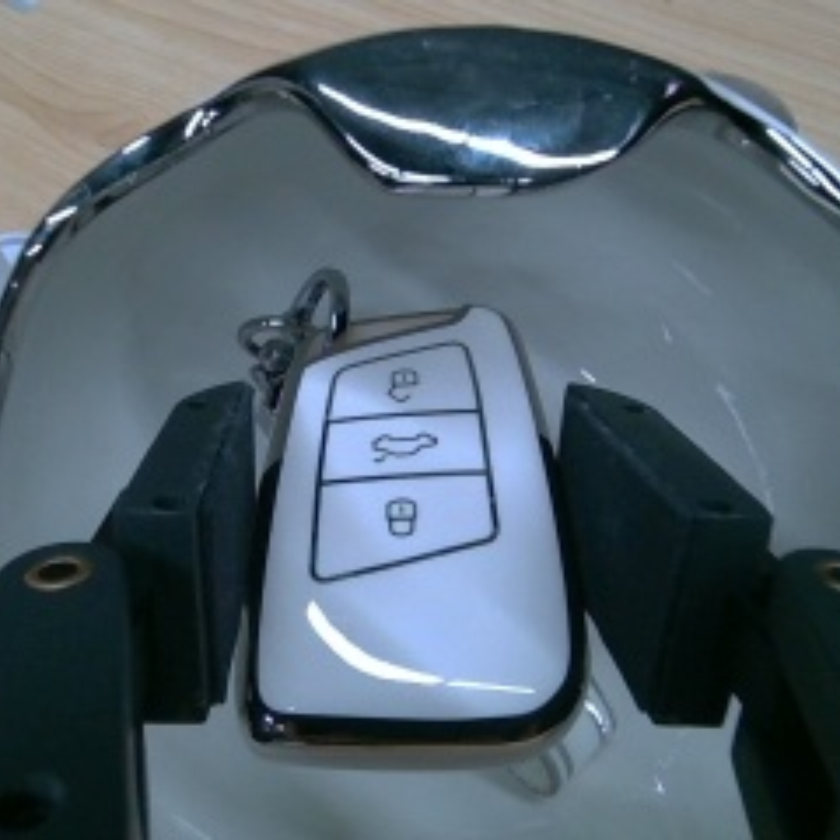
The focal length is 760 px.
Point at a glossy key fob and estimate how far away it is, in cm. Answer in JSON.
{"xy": [414, 617], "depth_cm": 8.6}
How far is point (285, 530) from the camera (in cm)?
9.5
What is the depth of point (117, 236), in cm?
11.0
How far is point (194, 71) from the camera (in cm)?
27.0
